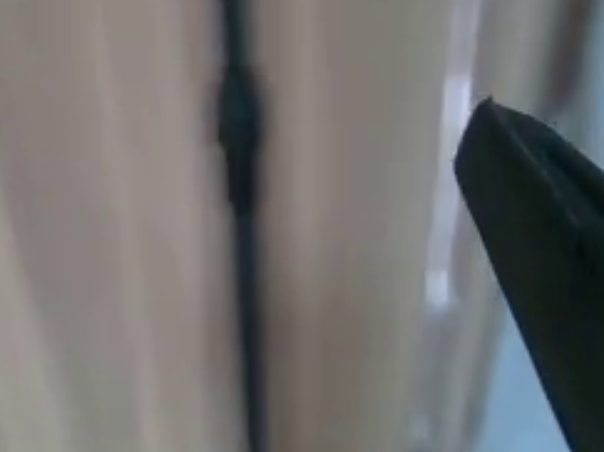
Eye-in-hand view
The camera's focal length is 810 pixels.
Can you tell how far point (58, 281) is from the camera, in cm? Approximately 83.1 centimetres.
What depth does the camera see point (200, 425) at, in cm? Its depth is about 102.0 centimetres.
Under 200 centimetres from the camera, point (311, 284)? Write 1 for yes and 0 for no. 1
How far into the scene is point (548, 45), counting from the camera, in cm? Point (548, 45) sits about 67.5 centimetres away.
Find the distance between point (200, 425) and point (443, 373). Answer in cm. ~29.5 centimetres
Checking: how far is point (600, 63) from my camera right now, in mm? Estimated at 662 millimetres.
